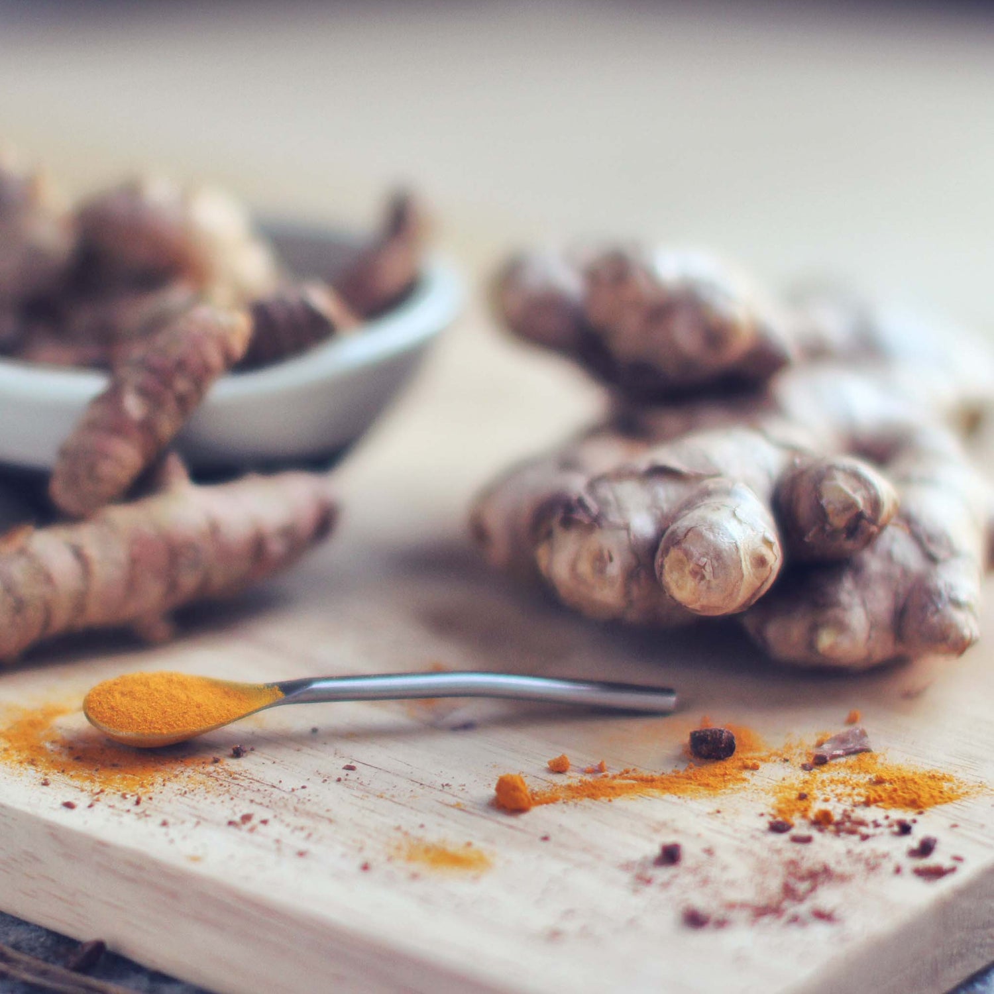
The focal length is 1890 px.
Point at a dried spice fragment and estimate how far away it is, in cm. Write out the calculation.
Pixel: (842, 745)
Edges: (812, 757), (868, 735)
Apparent size = √((868 - 812)² + (757 - 735)²) = 60 px
Actual size ≈ 1.0 cm
Distance from the camera = focal length × actual size / apparent size = 1890 × 1.0 / 60 = 31.5 cm
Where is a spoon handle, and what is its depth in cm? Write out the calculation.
Pixel: (478, 690)
Edges: (278, 684), (675, 696)
Apparent size = √((675 - 278)² + (696 - 684)²) = 397 px
Actual size ≈ 6.9 cm
Distance from the camera = focal length × actual size / apparent size = 1890 × 6.9 / 397 = 32.8 cm
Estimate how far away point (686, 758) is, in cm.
32.0
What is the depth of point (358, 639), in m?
0.361
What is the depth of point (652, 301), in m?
0.379
